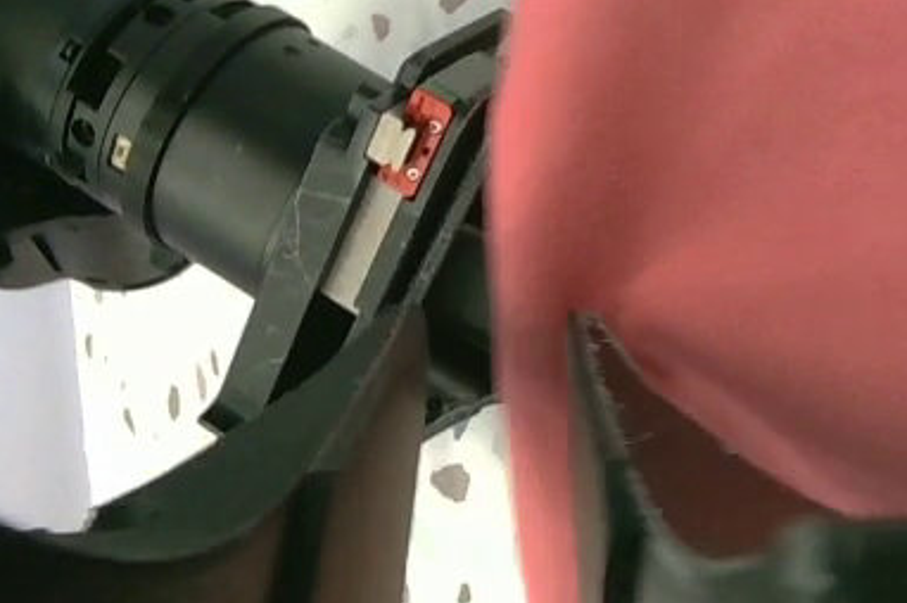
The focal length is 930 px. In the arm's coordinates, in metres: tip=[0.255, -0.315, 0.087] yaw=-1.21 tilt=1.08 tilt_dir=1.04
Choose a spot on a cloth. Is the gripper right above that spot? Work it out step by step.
Cloth: at (891, 119)
Where the gripper would land: (527, 319)
Offset right in the picture ~ 0.036 m
Offset up in the picture ~ 0.033 m
Picture right, in the arm's axes = (cos(yaw), sin(yaw)) = (cos(-1.21), sin(-1.21)) = (0.353, -0.936)
Picture up, in the arm's axes = (-sin(yaw), cos(yaw)) = (0.936, 0.353)
Move = offset right * picture right + offset up * picture up = 0.036 * (0.353, -0.936) + 0.033 * (0.936, 0.353) = (0.044, -0.022) m
Goal = tip + move = (0.255, -0.315) + (0.044, -0.022) = (0.299, -0.337) m
Distance to move = sqrt(0.044**2 + (-0.022)**2) = 0.049 m
Lined up (within 0.02 m)? 0.049 >= 0.02, so no
